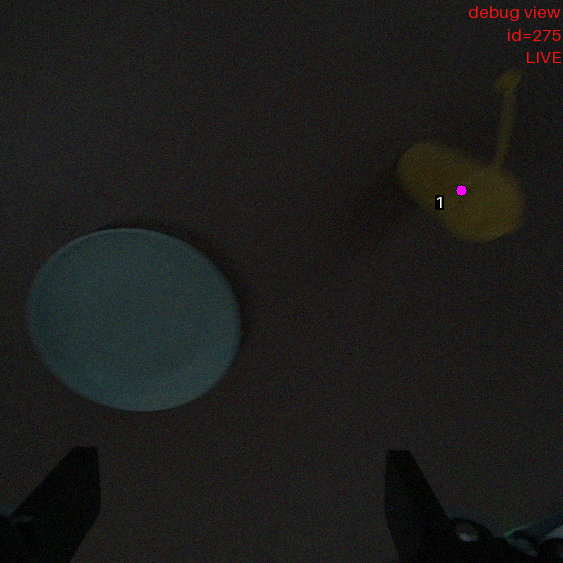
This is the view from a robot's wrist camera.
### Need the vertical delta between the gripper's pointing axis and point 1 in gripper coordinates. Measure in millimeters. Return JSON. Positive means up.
{"up_mm": 102}

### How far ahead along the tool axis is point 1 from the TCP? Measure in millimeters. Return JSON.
{"result_mm": 171}

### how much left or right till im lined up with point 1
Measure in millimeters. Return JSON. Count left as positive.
{"left_mm": -133}

